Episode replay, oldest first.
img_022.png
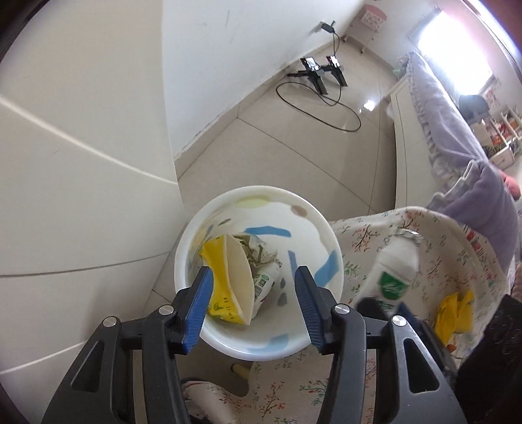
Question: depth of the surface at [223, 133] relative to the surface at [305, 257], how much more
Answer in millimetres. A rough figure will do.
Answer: 338

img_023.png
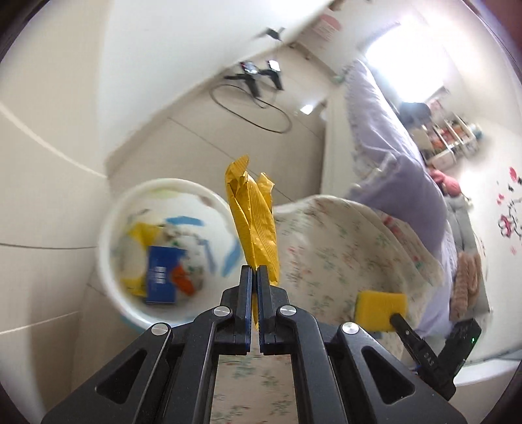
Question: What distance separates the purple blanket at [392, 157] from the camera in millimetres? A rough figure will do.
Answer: 329

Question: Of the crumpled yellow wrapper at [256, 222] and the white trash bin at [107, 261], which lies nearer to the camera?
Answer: crumpled yellow wrapper

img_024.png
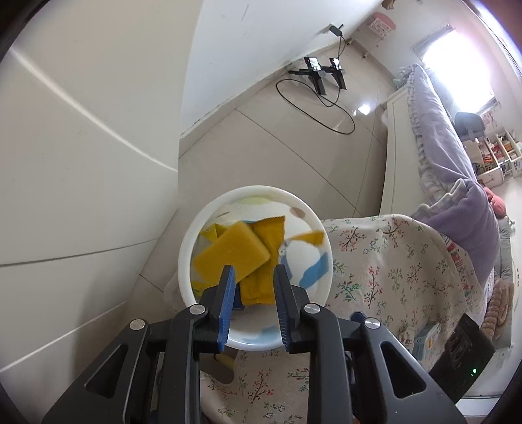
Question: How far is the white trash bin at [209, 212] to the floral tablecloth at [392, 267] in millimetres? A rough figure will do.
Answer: 303

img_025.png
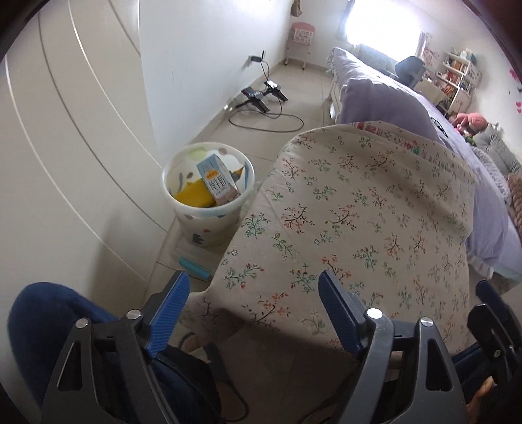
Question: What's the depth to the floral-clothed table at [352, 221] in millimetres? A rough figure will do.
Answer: 341

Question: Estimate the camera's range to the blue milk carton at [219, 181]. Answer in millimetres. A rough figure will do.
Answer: 406

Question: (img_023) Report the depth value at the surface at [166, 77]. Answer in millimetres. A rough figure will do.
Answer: 408

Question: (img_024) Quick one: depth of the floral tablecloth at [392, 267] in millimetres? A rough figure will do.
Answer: 277

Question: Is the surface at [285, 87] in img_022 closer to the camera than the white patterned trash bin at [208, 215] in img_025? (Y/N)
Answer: N

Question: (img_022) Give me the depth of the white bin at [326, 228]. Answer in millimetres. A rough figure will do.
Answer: 234

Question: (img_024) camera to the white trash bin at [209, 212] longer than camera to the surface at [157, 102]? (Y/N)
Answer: Y

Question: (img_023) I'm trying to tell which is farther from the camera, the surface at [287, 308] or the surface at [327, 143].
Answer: surface at [327, 143]

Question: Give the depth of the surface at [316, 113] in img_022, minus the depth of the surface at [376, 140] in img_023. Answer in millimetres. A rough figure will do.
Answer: 252

